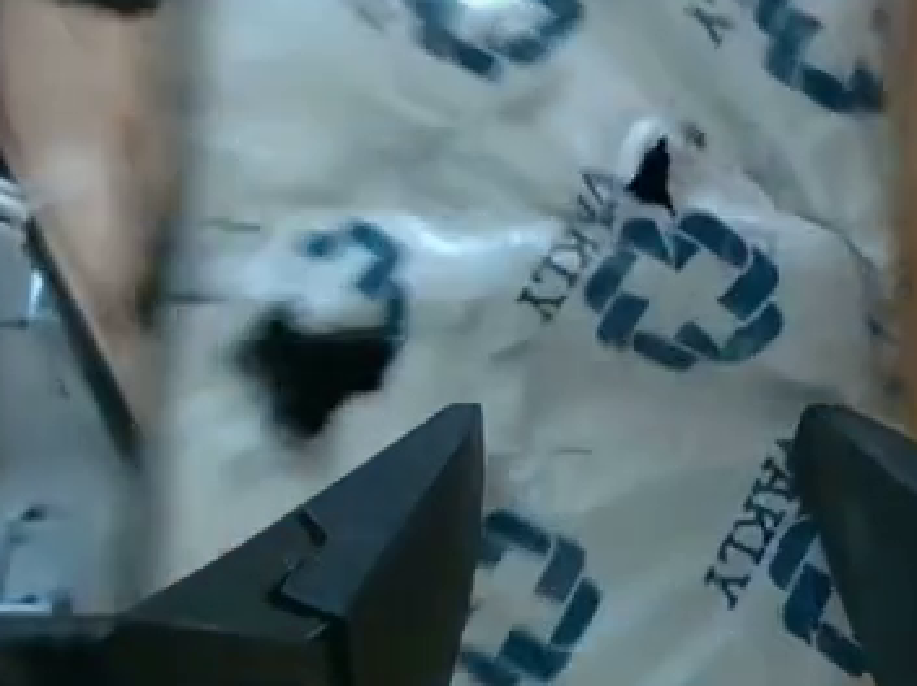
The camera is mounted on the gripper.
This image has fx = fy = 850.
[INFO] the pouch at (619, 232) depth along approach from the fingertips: 4 centimeters
